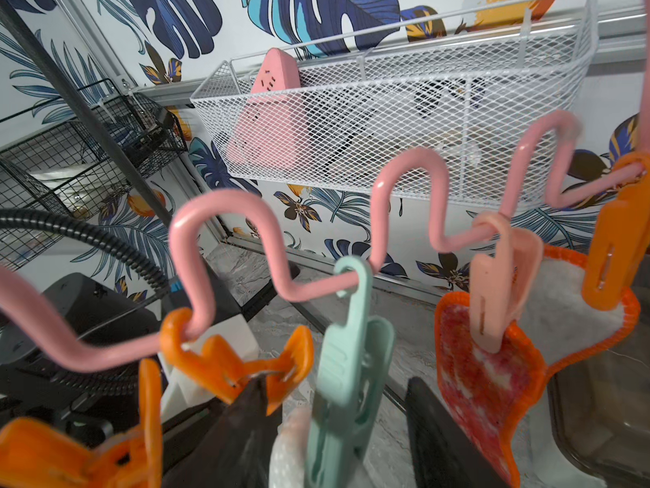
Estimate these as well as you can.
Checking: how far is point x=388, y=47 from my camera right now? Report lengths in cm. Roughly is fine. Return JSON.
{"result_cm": 30}
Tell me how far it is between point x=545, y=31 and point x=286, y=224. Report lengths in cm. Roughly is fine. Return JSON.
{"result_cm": 58}
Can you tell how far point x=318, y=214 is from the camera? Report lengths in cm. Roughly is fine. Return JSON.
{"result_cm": 61}
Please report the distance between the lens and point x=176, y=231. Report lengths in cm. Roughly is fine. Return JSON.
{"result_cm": 8}
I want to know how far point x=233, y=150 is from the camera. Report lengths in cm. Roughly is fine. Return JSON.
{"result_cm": 37}
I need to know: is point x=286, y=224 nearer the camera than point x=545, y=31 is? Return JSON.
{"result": false}
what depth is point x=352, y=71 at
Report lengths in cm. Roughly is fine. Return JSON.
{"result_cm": 32}
